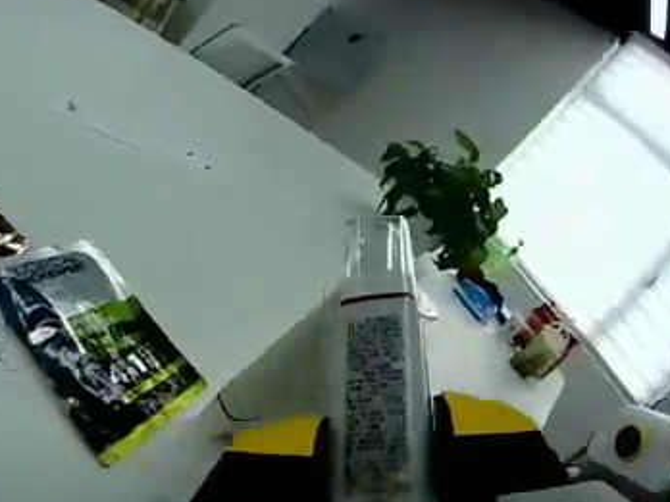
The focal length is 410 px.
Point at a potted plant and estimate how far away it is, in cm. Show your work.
Location: (439, 195)
Opposite edges: (391, 143), (491, 236)
Apparent size = √((491 − 391)² + (236 − 143)²) = 137 px
Physical size ≈ 34.6 cm
Distance from the camera = focal length × physical size ÷ apparent size = 410 × 34.6 ÷ 137 = 103.5 cm
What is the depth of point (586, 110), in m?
2.348
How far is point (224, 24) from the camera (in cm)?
250.4
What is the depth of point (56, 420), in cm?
16.2
